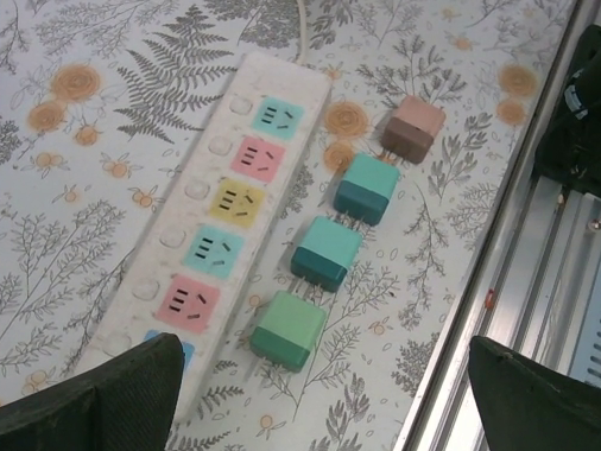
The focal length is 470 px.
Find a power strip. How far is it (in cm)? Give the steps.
Location: (183, 287)
Endpoints: (162, 206), (259, 252)
Size in the image = √((259 − 162)² + (252 − 206)²) = 107 px
Physical size ≈ 8.0 cm
Distance from the camera = focal length × physical size / size in the image = 470 × 8.0 / 107 = 35.1 cm
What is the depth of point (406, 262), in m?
0.376
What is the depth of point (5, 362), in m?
0.321
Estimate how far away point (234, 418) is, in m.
0.324
